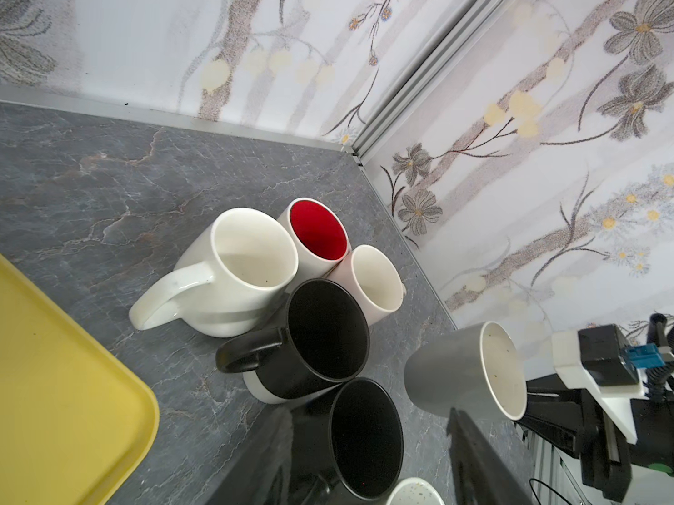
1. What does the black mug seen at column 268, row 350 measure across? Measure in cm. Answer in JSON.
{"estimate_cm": 7.0}
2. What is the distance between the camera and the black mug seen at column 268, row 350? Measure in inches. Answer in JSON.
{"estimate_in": 9.3}
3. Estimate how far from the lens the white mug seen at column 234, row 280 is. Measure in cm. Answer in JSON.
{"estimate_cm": 23.7}
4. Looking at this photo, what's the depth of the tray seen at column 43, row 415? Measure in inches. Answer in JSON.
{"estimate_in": 7.6}
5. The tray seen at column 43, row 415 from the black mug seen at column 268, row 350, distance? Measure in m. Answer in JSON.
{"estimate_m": 0.137}
